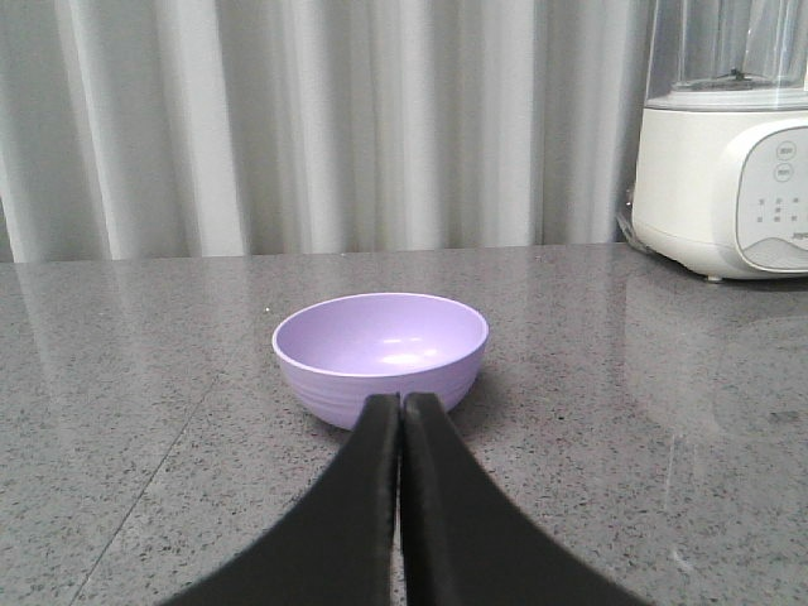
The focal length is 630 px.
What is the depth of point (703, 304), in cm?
56.5
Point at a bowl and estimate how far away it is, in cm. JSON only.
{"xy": [349, 347], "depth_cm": 43.5}
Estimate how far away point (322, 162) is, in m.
0.761
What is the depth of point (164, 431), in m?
0.394
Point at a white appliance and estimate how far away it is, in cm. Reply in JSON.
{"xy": [720, 205], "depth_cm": 57.3}
